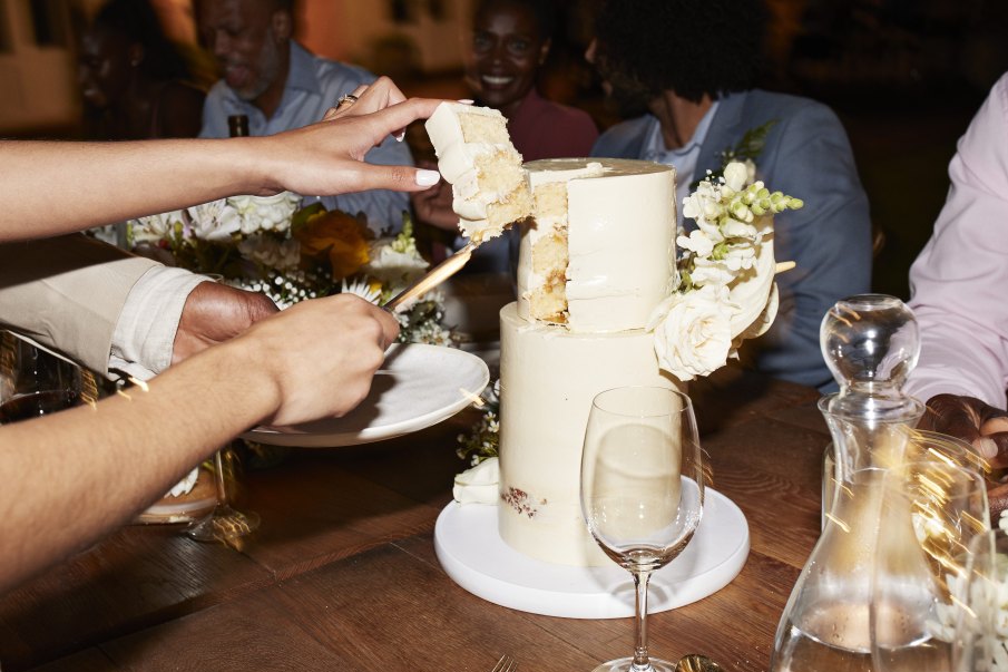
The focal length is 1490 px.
The estimated depth of the wedding cake seen at column 598, row 301 from the camera is 1068mm.
The breadth of the slice of cake seen at column 479, row 168 is about 54mm.
Physically, out of the slice of cake seen at column 479, row 168 and the white marble cake stand, the larger is the white marble cake stand.
Measured in 3D, the distance from the white marble cake stand seen at column 586, row 584 to the wedding cake seen at column 598, row 301 is 203mm.
The camera sees the white marble cake stand at a depth of 1062mm.
